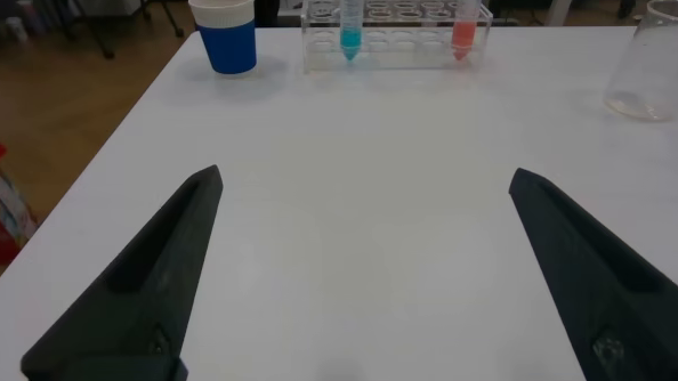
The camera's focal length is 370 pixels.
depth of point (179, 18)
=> I'd say 2.81 m.
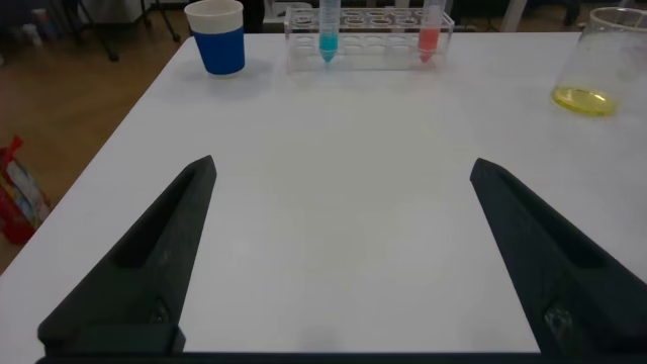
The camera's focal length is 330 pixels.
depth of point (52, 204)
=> I'd say 1.27 m.
